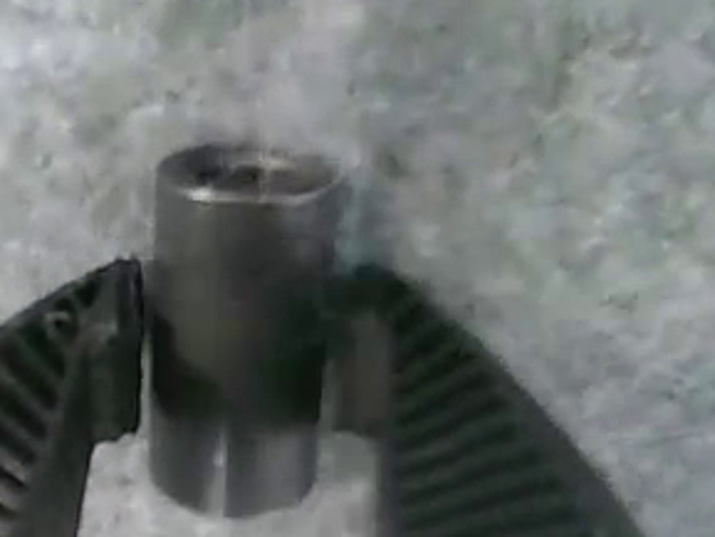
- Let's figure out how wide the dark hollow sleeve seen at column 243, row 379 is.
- 1.8 centimeters
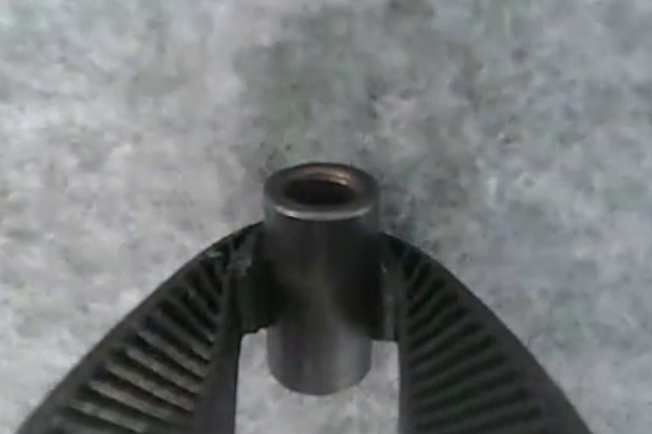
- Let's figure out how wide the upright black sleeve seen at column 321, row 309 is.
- 1.9 centimeters
